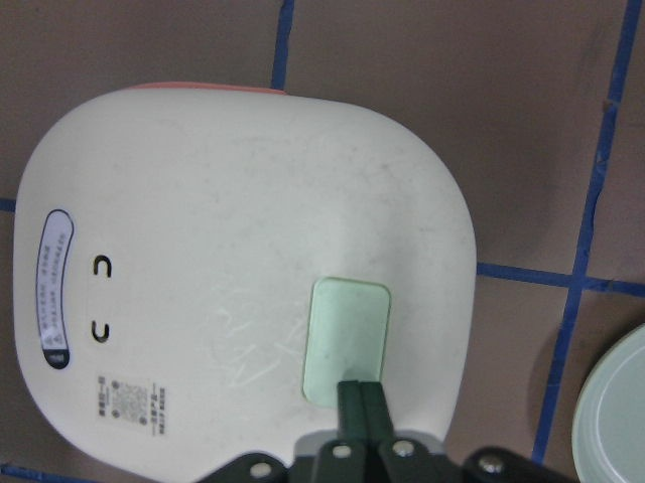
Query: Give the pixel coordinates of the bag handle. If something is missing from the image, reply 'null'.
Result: null
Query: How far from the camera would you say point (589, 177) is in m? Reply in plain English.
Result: The estimated depth of point (589, 177) from the camera is 0.346 m.
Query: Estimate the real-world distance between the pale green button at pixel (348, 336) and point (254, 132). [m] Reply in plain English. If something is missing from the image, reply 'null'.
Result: The direct distance between the pale green button at pixel (348, 336) and point (254, 132) works out to 0.087 m.
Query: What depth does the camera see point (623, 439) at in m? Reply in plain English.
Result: The camera is separated from point (623, 439) by 0.361 m.
